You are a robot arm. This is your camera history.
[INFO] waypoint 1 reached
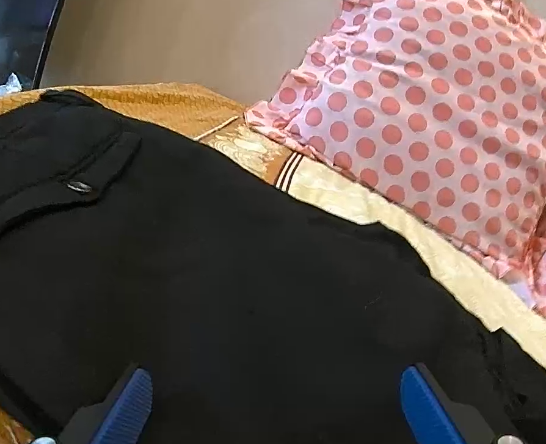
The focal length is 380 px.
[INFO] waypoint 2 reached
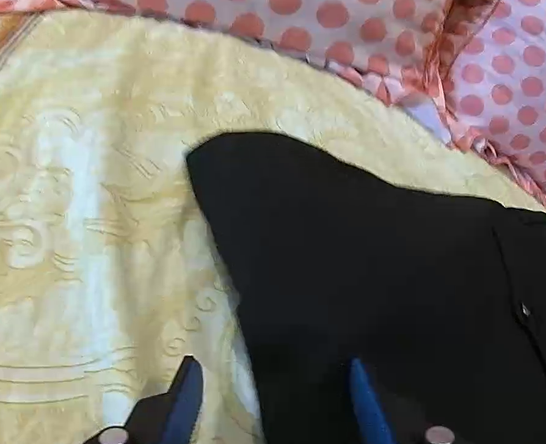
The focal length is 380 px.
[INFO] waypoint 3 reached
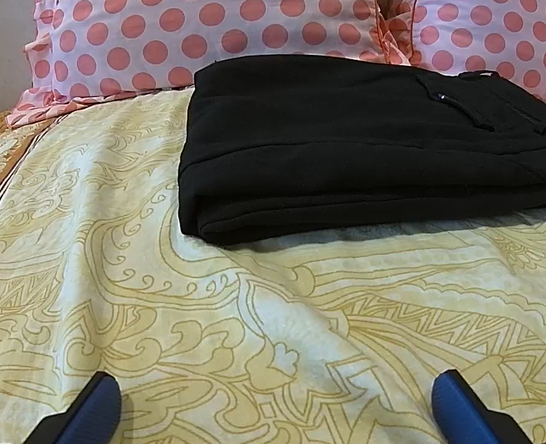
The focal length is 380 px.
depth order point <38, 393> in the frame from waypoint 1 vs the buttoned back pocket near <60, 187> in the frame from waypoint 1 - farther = The buttoned back pocket near <60, 187> in the frame from waypoint 1.
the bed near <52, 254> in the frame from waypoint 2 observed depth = 14.2 cm.
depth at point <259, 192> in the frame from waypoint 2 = 18.3 cm.
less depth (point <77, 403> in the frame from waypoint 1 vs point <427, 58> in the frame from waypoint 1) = Point <77, 403> in the frame from waypoint 1.
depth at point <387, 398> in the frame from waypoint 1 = 15.3 cm.
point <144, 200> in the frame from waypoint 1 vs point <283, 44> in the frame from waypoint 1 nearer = Point <144, 200> in the frame from waypoint 1.
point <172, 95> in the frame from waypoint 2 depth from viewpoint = 23.0 cm.
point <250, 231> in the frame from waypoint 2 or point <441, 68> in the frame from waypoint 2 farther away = Point <441, 68> in the frame from waypoint 2.
